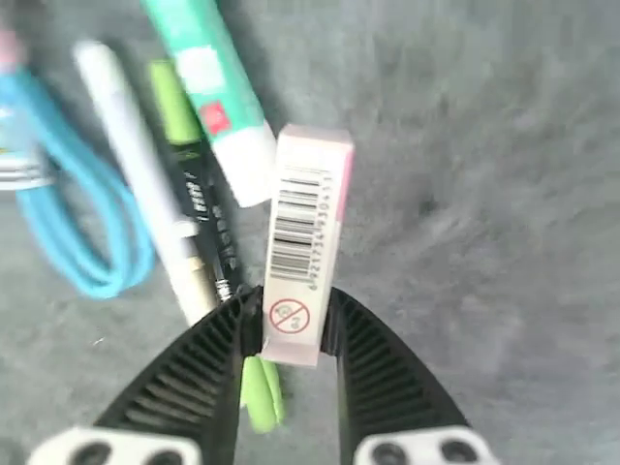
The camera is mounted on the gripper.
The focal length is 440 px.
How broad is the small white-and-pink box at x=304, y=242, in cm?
1.7 centimeters

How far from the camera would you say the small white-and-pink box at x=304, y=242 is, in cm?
10.5 centimeters

